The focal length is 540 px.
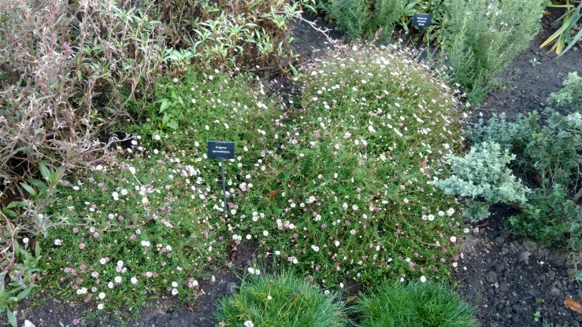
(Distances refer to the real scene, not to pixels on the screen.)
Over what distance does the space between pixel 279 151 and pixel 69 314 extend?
1.77m

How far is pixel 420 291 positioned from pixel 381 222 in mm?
501

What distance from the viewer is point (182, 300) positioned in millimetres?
3074

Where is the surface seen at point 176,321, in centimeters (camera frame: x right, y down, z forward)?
(-64, 88, 299)

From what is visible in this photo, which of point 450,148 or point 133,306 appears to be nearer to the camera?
point 133,306

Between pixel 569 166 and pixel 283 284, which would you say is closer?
pixel 283 284

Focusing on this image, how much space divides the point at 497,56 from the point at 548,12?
163cm

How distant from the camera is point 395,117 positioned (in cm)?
397

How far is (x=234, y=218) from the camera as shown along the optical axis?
3456 millimetres

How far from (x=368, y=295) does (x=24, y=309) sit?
1961mm

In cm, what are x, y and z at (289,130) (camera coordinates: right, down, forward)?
(-1, -24, 395)

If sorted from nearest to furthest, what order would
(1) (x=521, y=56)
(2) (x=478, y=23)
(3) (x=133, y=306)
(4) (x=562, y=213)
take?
(3) (x=133, y=306)
(4) (x=562, y=213)
(2) (x=478, y=23)
(1) (x=521, y=56)

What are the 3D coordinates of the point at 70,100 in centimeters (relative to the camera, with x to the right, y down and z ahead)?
(-146, -42, 354)

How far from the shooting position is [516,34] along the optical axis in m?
4.71

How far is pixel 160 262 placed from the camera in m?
3.04

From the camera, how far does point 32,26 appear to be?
9.81ft

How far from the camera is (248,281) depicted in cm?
327

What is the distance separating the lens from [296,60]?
4.85 meters

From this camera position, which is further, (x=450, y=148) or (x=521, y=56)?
(x=521, y=56)

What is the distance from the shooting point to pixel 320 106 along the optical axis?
402 cm

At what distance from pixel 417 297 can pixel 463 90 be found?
2340mm

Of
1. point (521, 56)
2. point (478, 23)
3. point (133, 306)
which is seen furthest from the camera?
point (521, 56)

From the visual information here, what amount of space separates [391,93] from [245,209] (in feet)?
5.04
